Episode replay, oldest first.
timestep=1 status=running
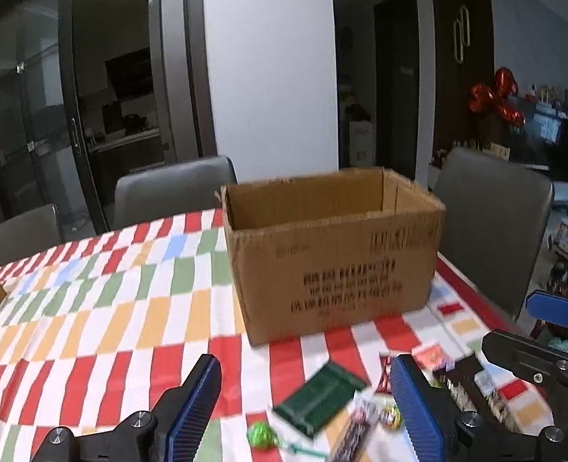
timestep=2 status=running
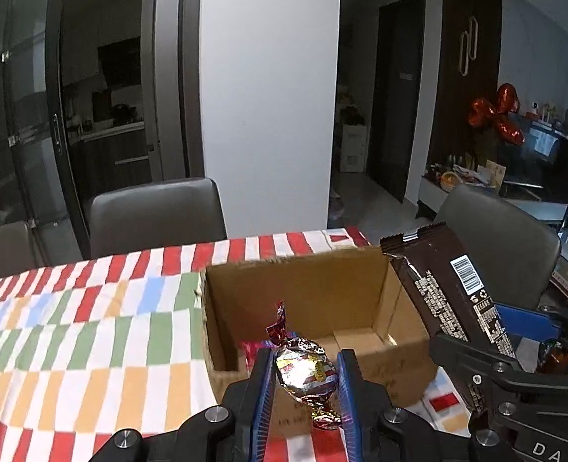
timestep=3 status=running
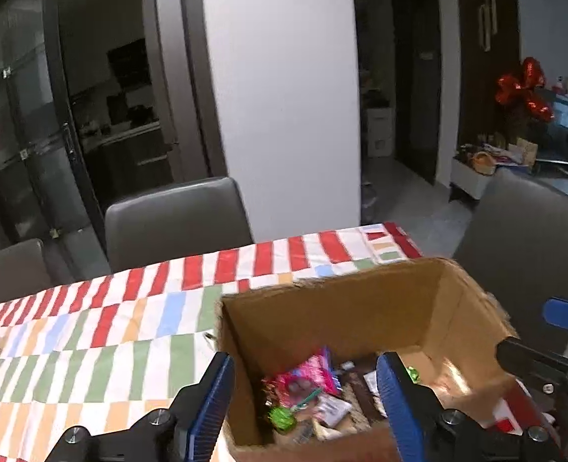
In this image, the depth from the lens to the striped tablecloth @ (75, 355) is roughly 0.399 m.
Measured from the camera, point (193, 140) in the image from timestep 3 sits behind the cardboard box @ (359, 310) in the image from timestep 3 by 1.038 m.
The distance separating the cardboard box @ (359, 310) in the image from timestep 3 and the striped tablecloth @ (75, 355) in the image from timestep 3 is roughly 0.461 m.
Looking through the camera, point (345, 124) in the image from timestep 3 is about 1.252 m away.
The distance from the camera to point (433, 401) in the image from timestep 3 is 0.074 m.
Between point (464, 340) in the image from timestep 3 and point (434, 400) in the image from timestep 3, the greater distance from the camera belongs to point (464, 340) in the image from timestep 3.
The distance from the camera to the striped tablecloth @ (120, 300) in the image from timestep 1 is 0.435 m.
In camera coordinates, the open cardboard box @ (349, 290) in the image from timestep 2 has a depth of 0.373 m.
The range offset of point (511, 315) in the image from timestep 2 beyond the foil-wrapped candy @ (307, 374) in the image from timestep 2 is 0.038 m.
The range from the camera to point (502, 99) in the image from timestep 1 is 1.963 m.
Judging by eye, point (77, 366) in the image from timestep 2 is 0.352 m from the camera.
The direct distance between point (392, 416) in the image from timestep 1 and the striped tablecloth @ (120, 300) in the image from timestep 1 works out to 0.424 m.
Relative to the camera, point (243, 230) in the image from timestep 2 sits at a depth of 1.503 m.
